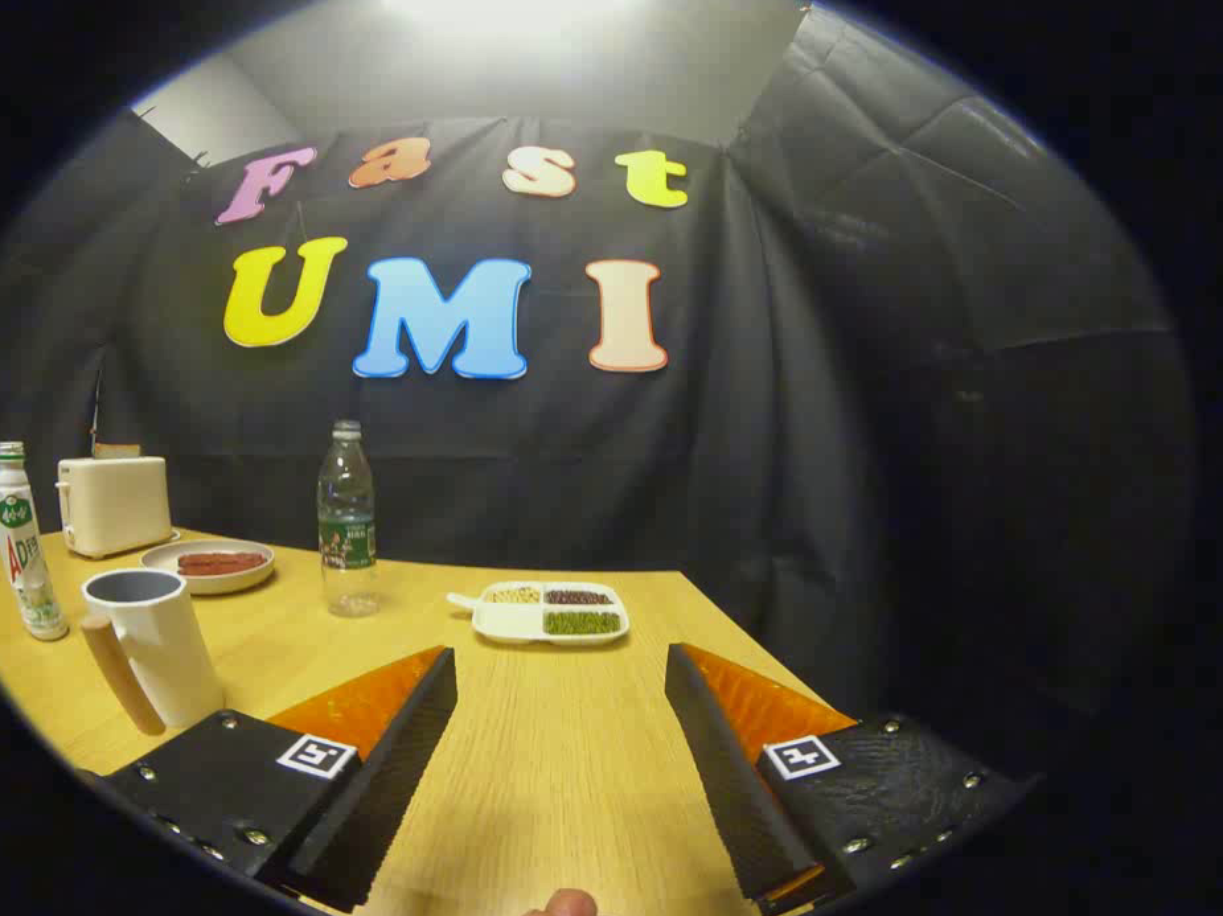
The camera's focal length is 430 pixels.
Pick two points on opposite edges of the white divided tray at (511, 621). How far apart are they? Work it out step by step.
Real size ≈ 14.8 cm
Opposite edges: (473, 613), (628, 613)
Apparent size = 628 − 473 = 155 px
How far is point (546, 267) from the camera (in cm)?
81.4
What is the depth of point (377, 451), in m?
0.77
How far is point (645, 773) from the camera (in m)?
0.19
